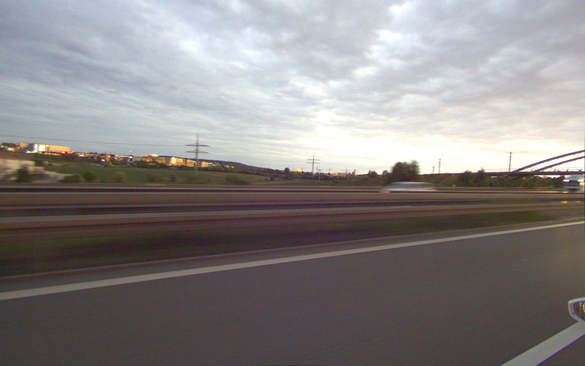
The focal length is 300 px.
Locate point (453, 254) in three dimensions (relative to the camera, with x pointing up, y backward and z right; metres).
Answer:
(-1.48, -6.71, 3.55)

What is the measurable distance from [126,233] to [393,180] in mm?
69167

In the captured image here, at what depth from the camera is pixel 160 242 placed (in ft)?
20.2

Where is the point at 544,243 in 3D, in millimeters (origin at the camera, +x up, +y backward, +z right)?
(-1538, -8181, 6806)

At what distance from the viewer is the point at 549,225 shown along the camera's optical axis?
12.3 metres

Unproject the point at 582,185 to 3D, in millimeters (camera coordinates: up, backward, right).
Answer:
(-48, -56169, 53875)

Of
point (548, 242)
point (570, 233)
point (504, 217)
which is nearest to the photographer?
point (548, 242)

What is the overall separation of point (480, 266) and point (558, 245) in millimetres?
4144

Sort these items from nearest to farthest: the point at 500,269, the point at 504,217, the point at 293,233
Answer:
the point at 500,269 < the point at 293,233 < the point at 504,217

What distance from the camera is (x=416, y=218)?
1015 centimetres

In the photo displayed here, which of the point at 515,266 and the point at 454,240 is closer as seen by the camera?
the point at 515,266

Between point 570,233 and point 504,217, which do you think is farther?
point 504,217

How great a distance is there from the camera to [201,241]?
22.0 feet

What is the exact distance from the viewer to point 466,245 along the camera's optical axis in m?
7.78

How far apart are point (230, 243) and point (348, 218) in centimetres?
323

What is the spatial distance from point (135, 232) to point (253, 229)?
2.54 meters

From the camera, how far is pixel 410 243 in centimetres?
788

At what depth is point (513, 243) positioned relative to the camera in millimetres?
8201

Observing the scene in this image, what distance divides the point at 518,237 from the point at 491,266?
15.0 ft

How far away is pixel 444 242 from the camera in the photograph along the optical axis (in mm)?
8127

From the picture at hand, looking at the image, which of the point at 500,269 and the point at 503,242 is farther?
the point at 503,242

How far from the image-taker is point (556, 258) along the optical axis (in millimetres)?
6526

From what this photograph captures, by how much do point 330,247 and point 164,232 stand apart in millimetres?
3666
